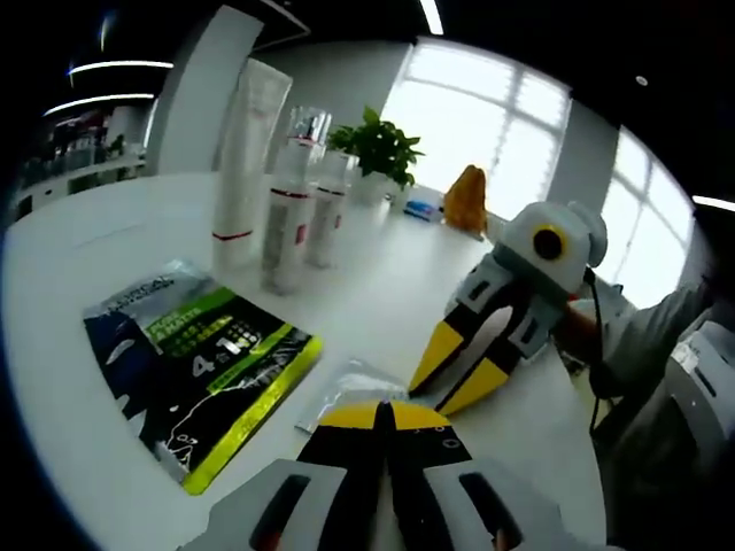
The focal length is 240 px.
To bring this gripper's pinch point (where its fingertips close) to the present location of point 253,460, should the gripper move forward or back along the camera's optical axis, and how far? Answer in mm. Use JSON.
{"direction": "back", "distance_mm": 37}

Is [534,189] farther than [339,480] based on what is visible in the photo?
Yes

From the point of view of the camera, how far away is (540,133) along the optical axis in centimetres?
163.4

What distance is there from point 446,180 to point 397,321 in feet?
7.42

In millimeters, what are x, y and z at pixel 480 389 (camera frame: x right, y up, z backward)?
(67, -66, -142)

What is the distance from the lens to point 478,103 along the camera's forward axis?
1752 mm

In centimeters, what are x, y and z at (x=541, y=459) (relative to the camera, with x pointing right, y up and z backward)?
(12.4, -13.0, -12.1)

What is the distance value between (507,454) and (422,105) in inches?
106.50

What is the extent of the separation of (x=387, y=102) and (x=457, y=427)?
2795 millimetres

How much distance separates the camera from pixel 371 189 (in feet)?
2.92

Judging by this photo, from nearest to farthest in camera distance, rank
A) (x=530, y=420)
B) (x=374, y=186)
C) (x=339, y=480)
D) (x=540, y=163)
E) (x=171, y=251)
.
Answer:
(x=339, y=480) → (x=530, y=420) → (x=171, y=251) → (x=374, y=186) → (x=540, y=163)

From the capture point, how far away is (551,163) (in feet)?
5.58

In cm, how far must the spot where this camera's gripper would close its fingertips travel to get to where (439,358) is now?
5.9

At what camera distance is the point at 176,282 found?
0.598 ft

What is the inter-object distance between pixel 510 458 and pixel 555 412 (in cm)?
9.7

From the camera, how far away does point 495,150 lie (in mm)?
1874

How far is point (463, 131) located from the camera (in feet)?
6.28

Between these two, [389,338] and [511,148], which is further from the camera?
[511,148]

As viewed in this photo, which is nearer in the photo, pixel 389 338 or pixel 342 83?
pixel 389 338

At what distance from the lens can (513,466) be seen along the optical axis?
0.380 ft

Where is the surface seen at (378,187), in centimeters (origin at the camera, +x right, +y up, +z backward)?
(-0.5, 39.4, -89.1)

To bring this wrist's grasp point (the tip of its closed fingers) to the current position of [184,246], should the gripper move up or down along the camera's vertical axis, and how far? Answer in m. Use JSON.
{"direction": "up", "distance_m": 0.111}

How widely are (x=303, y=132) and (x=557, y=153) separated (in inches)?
102.53

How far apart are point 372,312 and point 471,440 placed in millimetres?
160

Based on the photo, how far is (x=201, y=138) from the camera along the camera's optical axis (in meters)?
1.61

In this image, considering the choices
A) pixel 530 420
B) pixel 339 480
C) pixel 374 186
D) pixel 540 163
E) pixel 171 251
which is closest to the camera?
pixel 339 480

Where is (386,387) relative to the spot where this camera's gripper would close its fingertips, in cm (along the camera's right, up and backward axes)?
(0.7, -1.9, -4.0)
